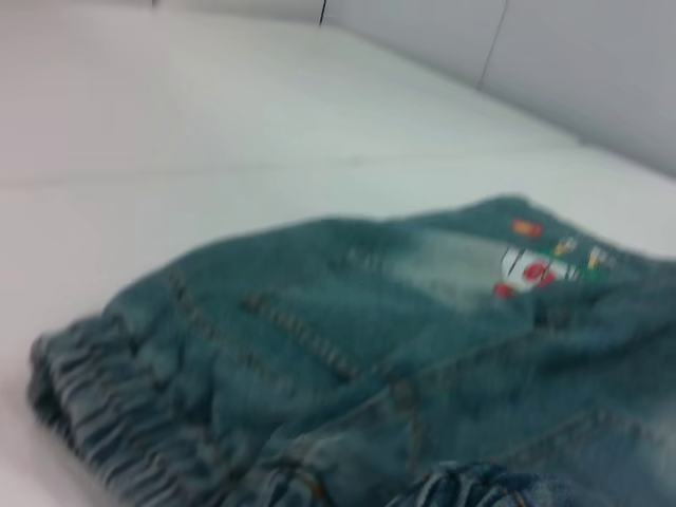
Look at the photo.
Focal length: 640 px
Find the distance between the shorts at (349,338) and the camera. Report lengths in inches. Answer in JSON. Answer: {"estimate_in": 14.2}
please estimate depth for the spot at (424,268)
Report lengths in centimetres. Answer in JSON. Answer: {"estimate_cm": 46.4}
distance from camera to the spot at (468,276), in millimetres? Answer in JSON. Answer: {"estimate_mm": 473}
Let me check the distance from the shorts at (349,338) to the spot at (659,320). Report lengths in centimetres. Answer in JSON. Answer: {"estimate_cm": 22.9}
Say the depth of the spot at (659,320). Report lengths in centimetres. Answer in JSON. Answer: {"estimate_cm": 44.3}
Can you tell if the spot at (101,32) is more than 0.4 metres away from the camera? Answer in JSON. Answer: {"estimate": true}
